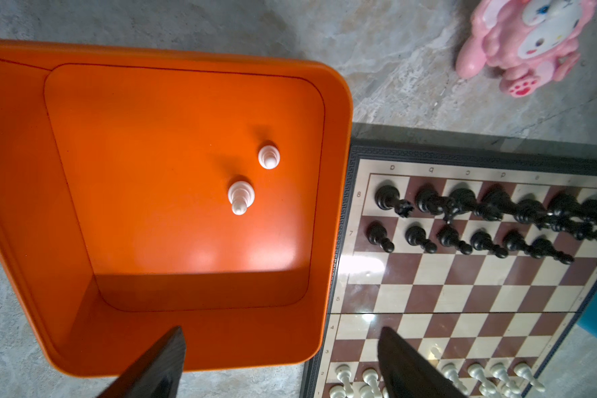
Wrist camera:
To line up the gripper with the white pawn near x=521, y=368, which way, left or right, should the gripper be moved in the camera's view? Right
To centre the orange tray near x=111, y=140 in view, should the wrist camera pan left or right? Left
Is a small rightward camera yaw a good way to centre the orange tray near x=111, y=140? No
